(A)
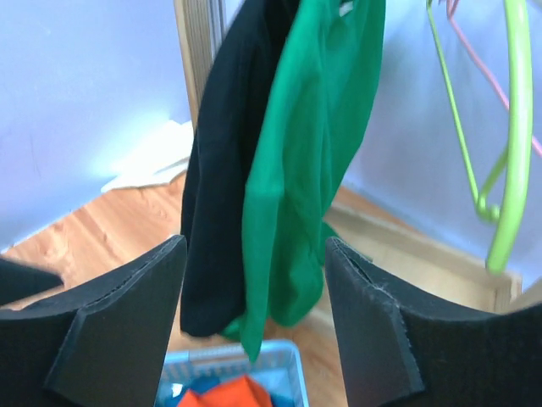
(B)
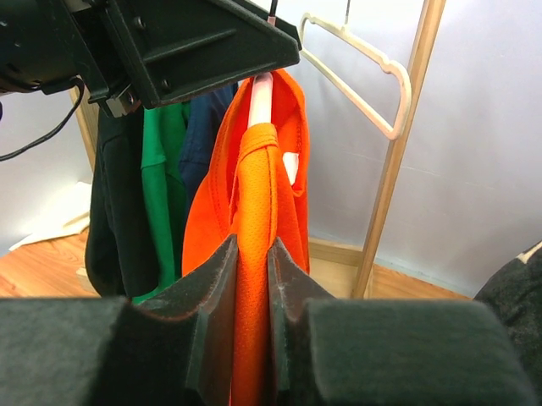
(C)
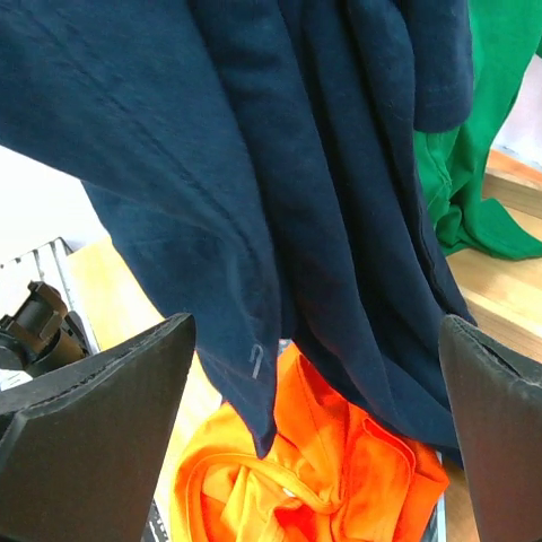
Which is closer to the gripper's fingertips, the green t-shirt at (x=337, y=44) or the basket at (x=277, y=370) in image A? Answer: green t-shirt
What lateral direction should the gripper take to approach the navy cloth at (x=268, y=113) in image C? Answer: left
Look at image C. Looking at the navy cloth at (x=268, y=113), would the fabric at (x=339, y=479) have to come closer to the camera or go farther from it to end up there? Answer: closer
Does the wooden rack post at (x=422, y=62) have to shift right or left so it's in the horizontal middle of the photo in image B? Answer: left
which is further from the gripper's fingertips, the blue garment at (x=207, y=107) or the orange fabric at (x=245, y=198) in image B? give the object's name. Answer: blue garment
